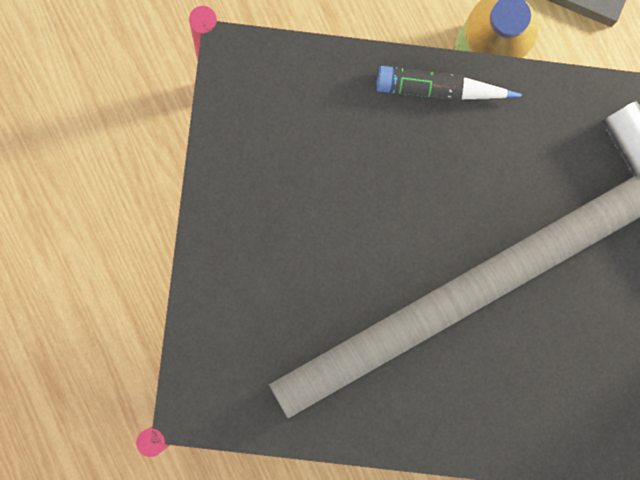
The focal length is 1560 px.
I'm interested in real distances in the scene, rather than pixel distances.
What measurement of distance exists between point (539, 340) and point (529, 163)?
0.118 m

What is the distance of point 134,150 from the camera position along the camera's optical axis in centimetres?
130.1

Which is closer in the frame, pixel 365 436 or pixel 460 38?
pixel 365 436

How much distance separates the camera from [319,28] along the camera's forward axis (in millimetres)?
1316

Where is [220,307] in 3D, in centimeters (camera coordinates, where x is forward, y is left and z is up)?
(103.1, 6.6, -4.4)

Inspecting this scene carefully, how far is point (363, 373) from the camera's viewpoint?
1012 mm

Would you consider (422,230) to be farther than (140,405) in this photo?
No

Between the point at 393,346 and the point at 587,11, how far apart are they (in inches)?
17.11

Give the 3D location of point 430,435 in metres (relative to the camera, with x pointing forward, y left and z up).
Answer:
(1.029, -0.073, -0.129)

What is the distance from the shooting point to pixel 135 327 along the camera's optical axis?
50.75 inches

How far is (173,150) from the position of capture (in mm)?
1303

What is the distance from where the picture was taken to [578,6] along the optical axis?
1.306 meters

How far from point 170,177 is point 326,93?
0.950ft

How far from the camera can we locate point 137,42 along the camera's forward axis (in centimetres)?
130.9

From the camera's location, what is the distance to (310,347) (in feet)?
3.381

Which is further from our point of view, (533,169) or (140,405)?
(140,405)

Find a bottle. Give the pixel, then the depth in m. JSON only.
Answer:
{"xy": [499, 28], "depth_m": 1.179}

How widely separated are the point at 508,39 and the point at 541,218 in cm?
20.8
